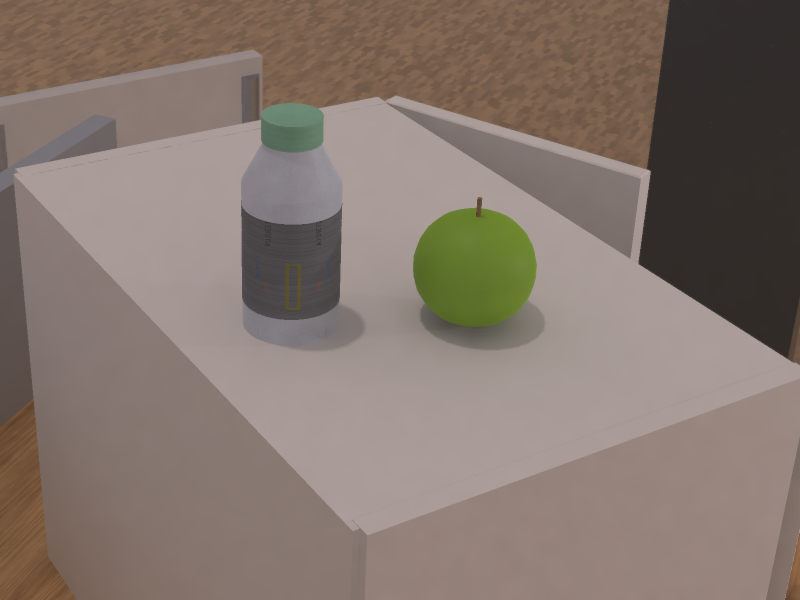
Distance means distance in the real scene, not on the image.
1. Judging from the image, how far is the point at (137, 562) from the point at (263, 254)? Round it.
Measured in 3D, the distance from the point at (137, 562) to the point at (263, 254) is 25 cm.
2. I want to know how far the bottle located at (291, 231) is from the camera. Round it.
From the viewpoint of this photo, the bottle located at (291, 231) is 73 cm away.
3. Report the depth value at the point at (798, 346). Round it.
The distance from the camera to the point at (798, 346) is 318 cm.
